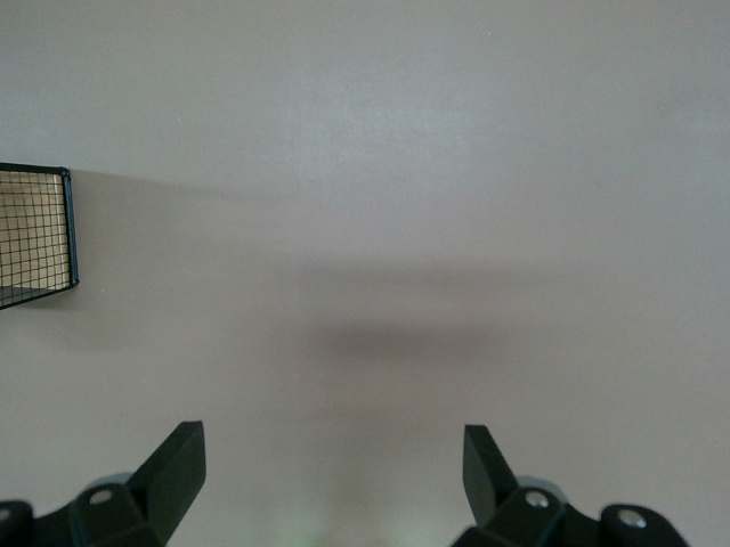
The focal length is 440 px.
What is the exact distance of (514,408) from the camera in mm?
605

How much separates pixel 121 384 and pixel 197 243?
242 mm

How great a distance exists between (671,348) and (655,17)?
40.6cm

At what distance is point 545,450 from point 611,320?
20.4 cm

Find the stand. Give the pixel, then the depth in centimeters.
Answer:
(33, 233), 53.1 centimeters

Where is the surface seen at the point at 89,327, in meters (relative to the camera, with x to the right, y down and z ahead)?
(-0.390, 0.073, 0.613)

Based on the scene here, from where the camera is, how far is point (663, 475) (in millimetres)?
614

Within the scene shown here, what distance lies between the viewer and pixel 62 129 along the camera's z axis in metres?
0.56

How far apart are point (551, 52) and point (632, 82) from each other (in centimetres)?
10.2

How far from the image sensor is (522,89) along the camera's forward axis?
1.719ft

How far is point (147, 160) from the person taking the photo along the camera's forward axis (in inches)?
22.17

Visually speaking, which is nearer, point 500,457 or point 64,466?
point 500,457

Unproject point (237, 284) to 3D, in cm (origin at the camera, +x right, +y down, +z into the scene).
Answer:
(-17.4, 1.2, 58.9)

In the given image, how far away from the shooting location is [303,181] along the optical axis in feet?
1.83

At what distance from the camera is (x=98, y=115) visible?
55.5 centimetres

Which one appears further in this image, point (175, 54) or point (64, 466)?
point (64, 466)

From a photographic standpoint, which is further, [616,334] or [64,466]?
[64,466]

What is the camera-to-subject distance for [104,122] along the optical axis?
0.56 metres
